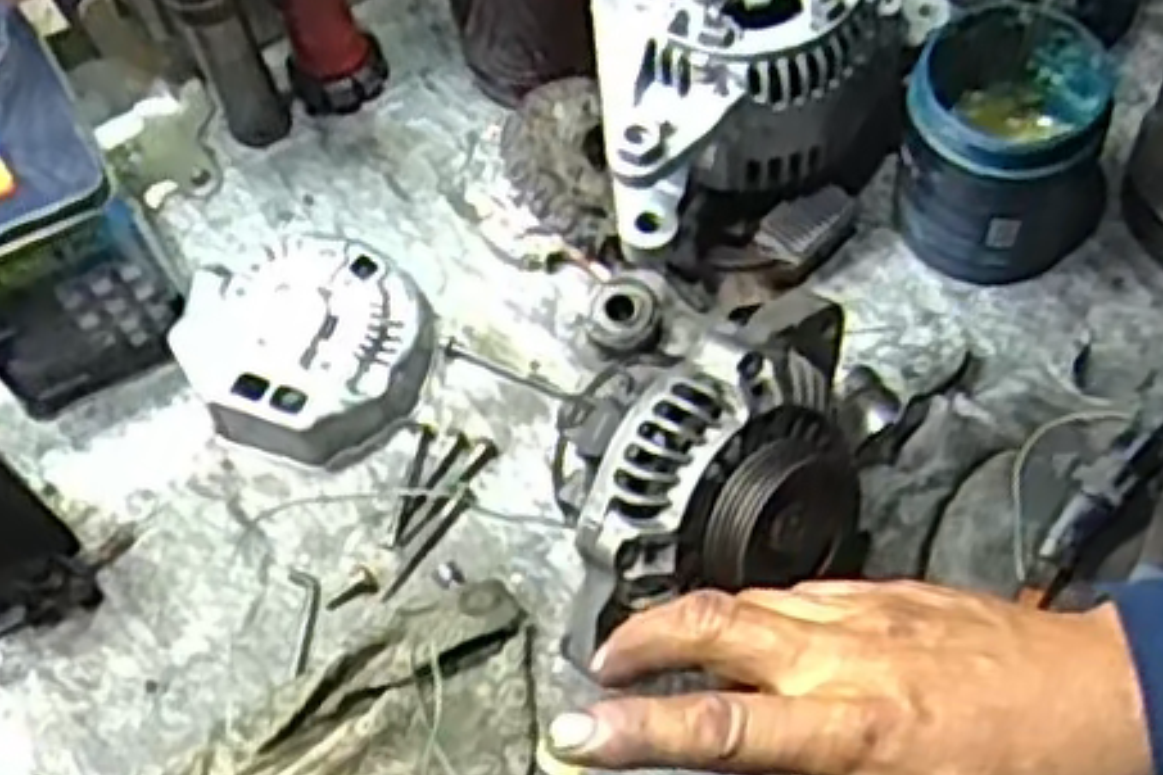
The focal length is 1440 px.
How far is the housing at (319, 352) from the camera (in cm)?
68.3
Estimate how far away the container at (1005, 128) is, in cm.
69.2
